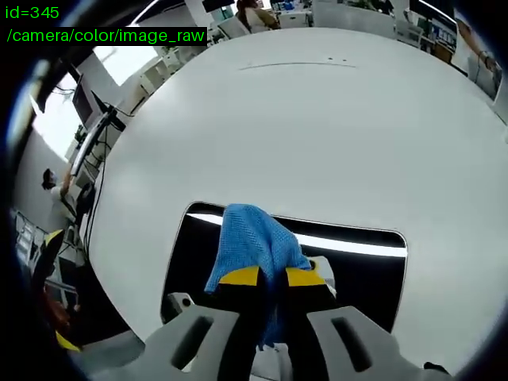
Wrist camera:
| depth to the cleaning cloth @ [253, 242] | 11.5 centimetres. |
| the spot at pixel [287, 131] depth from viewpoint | 19.9 centimetres. |
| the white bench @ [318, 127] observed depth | 19.1 centimetres. |
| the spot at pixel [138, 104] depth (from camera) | 331.9 centimetres. |
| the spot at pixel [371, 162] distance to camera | 15.3 centimetres. |
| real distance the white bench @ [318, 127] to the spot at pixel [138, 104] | 540.3 centimetres. |
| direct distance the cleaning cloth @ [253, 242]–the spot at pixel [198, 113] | 27.2 centimetres. |
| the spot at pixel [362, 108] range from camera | 19.0 centimetres. |
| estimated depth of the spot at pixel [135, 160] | 27.8 centimetres. |
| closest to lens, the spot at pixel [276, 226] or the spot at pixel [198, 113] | The spot at pixel [276, 226]. |
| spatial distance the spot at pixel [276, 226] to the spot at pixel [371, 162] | 12.9 centimetres. |
